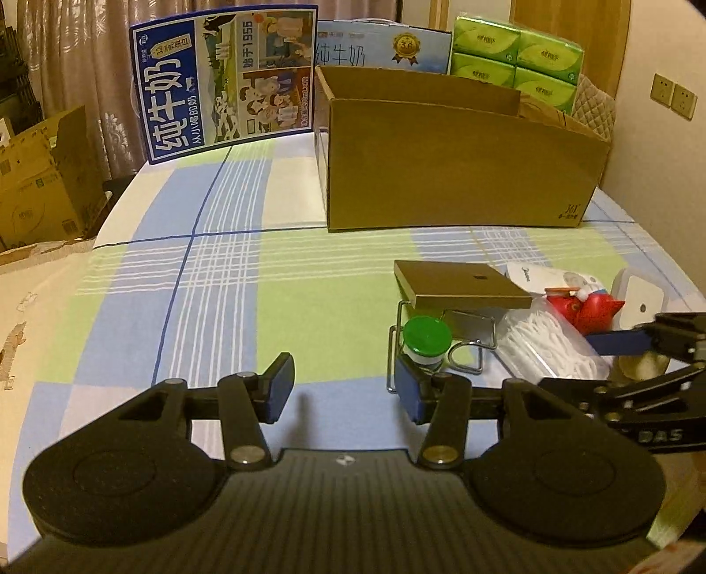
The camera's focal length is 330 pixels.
which is deeper the open cardboard box at (459, 176) or pixel (570, 437)
Answer in a sentence.
Of the open cardboard box at (459, 176) and pixel (570, 437), the more remote from the camera is the open cardboard box at (459, 176).
is pixel (380, 352) further away than 50 centimeters from cam
True or false?
False
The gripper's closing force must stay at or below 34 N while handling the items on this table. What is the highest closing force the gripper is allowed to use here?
34 N
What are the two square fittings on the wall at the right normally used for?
They are wall sockets, used for plugging in electrical devices.
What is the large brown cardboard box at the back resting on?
It is resting on a table covered with a checked cloth.
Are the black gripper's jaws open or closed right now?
The gripper is open, with a clear gap between its jaws.
Estimate how far from the lens the brass-coloured metal holder at (477, 344) is. Answer in a sentence.
In camera coordinates, the brass-coloured metal holder at (477, 344) has a depth of 21.7 centimeters.
Tell me the distance from the viewpoint to the green-capped jar at (426, 340). Answer in a sentence.
The green-capped jar at (426, 340) is at a depth of 18.4 centimeters.
